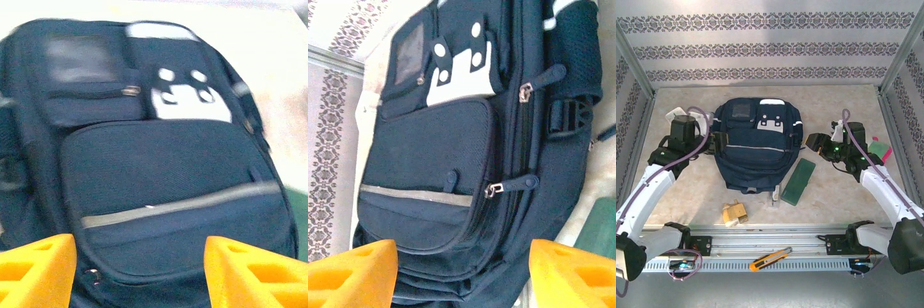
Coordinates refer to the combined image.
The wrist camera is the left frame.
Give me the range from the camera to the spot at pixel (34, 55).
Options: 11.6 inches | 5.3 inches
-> 11.6 inches
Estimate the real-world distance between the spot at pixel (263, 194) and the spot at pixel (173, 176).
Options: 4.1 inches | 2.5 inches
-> 4.1 inches
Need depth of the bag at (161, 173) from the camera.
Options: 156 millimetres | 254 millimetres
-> 254 millimetres
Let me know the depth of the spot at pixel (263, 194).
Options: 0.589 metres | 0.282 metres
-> 0.282 metres
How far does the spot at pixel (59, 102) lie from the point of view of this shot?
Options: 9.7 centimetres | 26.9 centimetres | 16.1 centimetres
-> 26.9 centimetres
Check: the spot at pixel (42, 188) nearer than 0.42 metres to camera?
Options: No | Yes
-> Yes
